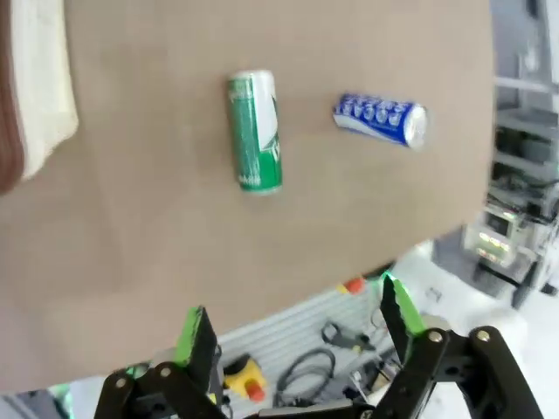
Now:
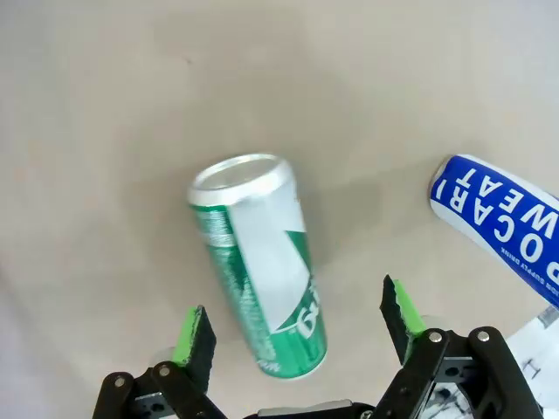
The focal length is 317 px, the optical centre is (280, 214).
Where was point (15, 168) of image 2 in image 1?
[125, 57]
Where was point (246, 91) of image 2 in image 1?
[253, 46]
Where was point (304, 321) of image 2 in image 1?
[275, 148]
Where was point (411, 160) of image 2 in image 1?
[324, 93]
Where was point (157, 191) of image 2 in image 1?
[205, 84]
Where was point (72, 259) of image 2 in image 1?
[143, 116]
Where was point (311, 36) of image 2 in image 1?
[283, 28]
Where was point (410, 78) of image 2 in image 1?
[326, 53]
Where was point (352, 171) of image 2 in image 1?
[295, 92]
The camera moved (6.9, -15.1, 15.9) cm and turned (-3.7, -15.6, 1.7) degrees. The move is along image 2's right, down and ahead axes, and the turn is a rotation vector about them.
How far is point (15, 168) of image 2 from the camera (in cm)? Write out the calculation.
Same point in image 1: (125, 57)
Lens distortion: too large to triangulate
Estimated depth ≈ 13.9 cm
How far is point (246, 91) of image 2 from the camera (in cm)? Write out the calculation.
Same point in image 1: (253, 46)
Lens distortion: too large to triangulate
Estimated depth ≈ 15.7 cm
